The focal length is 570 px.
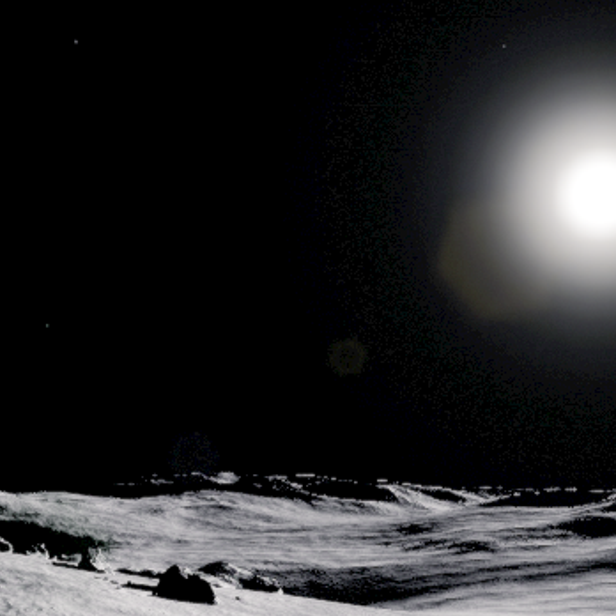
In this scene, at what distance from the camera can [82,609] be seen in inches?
1186

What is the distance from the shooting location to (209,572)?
73.3 metres

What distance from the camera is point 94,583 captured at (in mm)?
42591

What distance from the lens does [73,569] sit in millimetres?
52129

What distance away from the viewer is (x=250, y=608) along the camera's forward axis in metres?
48.9

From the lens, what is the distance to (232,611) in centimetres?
4420

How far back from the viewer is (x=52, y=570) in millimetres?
45928

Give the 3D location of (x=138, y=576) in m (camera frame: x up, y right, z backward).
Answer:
(-31.31, -19.56, -59.95)

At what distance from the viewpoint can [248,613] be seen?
148ft

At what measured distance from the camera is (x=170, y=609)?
37688mm
